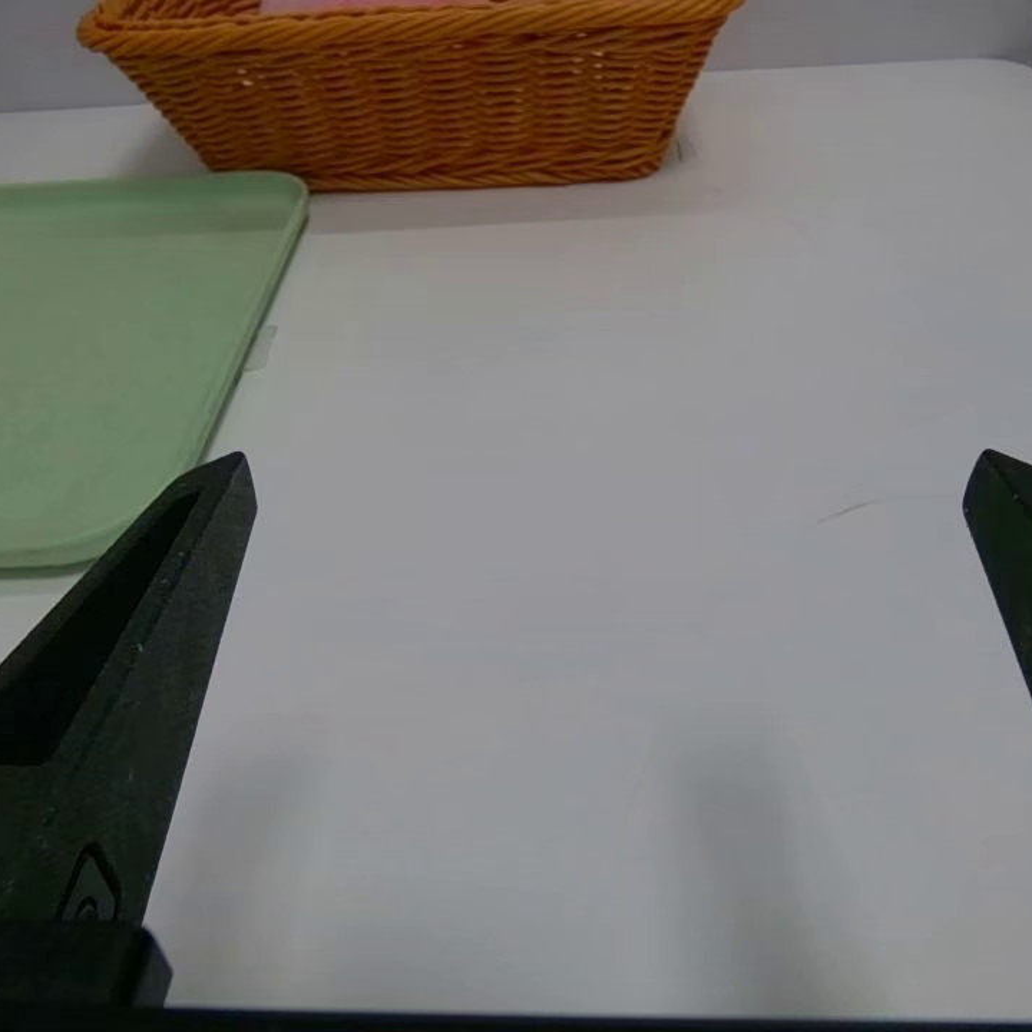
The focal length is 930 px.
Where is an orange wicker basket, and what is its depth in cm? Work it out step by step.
Position in the image: (502, 91)
Endpoints: (146, 95), (685, 95)
Size in the image = 685 - 146 = 539 px
Real size: about 24.4 cm
Distance = focal length * real size / size in the image = 930 * 24.4 / 539 = 42.1 cm
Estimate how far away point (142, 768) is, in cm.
8.4
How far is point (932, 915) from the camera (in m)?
0.180
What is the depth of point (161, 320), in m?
0.371
